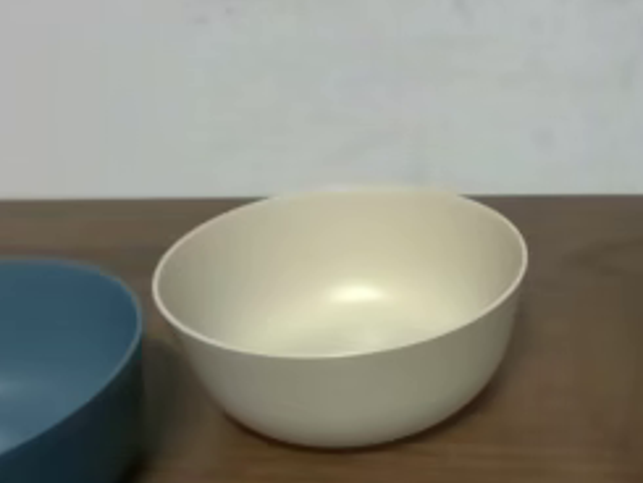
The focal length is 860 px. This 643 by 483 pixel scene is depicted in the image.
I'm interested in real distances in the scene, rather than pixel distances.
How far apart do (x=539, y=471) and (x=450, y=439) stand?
4.5 cm

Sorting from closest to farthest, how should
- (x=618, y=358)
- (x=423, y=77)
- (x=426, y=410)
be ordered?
(x=426, y=410), (x=618, y=358), (x=423, y=77)

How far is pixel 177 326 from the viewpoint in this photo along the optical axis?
13.86 inches

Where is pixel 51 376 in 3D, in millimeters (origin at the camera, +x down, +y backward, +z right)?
(63, -421, -119)

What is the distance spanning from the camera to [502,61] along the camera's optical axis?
1.839 ft

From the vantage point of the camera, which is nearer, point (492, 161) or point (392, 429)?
point (392, 429)

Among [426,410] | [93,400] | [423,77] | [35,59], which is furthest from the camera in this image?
[35,59]

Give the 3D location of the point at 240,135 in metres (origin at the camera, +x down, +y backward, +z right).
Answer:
(-0.072, -0.626, -0.052)

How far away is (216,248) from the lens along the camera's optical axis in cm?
43.4

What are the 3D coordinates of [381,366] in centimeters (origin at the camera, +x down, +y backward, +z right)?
(4.8, -33.2, 2.3)

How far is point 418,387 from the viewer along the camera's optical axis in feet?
1.126

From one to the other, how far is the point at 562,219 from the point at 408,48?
0.150 metres

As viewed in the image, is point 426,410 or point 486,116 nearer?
point 426,410

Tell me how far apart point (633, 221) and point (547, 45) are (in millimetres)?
128

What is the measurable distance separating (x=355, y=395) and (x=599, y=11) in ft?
1.071

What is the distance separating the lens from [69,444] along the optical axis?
314 mm

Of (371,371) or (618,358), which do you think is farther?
(618,358)

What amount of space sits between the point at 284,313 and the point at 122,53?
0.824 ft

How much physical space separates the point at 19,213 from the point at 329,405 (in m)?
0.385

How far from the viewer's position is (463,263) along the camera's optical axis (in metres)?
0.431

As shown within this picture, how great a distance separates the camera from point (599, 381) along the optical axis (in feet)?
1.279

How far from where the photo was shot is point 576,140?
0.572 m

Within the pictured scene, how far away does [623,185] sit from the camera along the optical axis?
0.578 metres
